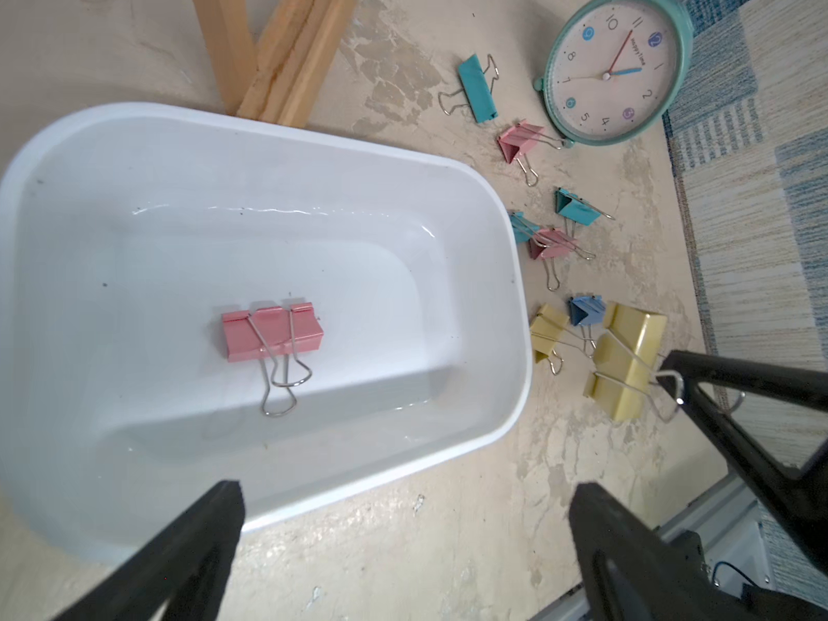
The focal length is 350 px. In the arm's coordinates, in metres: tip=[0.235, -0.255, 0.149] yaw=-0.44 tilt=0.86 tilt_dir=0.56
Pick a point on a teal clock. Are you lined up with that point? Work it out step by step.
Teal clock: at (614, 69)
Where the gripper would land if it went straight down: (294, 438)
Offset right in the image: about 0.258 m
Offset up in the image: about 0.305 m
Image right, in the arm's axes = (cos(yaw), sin(yaw)) = (cos(-0.44), sin(-0.44)) = (0.905, -0.426)
Image up, in the arm's axes = (-sin(yaw), cos(yaw)) = (0.426, 0.905)
Move = offset right * image right + offset up * image up = 0.258 * (0.905, -0.426) + 0.305 * (0.426, 0.905) = (0.363, 0.166) m
Target = tip + move = (0.235, -0.255) + (0.363, 0.166) = (0.598, -0.089) m
Distance to move = sqrt(0.363^2 + 0.166^2) = 0.399 m
Lined up (within 0.02 m)? 0.399 >= 0.02, so no
